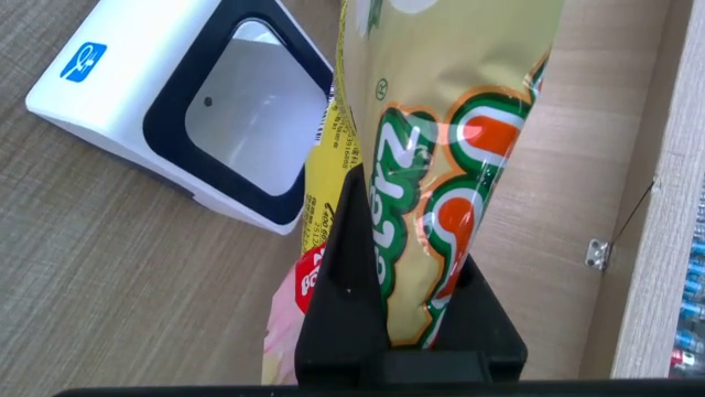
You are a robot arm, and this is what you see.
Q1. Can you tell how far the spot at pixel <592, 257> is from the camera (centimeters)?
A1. It's about 35.8 centimetres away.

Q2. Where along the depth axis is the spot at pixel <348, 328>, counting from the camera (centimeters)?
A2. 7.0 centimetres from the camera.

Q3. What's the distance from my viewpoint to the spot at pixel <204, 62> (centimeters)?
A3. Close to 13.7 centimetres.

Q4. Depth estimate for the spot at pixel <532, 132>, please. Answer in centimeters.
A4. Close to 41.8 centimetres.

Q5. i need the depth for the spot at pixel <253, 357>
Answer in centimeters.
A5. That's 27.2 centimetres.

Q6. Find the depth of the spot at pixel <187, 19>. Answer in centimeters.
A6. The spot at pixel <187, 19> sits about 12.9 centimetres away.

